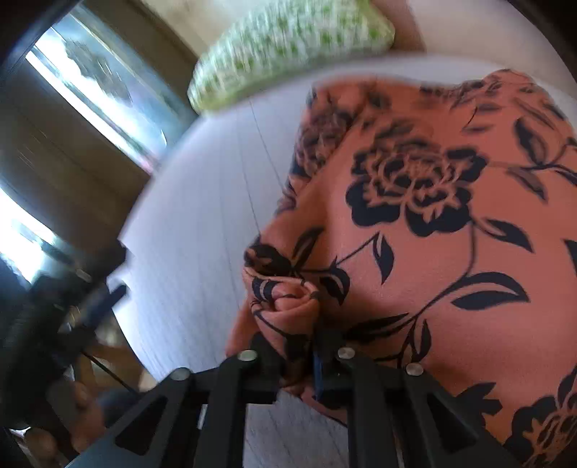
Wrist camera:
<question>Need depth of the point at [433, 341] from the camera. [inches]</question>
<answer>Approx. 3.4 in</answer>
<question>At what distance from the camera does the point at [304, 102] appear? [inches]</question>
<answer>Approx. 13.8 in</answer>
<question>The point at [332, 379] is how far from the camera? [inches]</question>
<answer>Approx. 2.8 in</answer>
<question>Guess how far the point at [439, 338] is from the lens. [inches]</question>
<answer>Approx. 3.3 in</answer>
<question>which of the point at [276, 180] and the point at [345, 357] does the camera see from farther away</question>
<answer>The point at [276, 180]</answer>
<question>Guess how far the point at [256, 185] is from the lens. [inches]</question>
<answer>Approx. 11.1 in</answer>
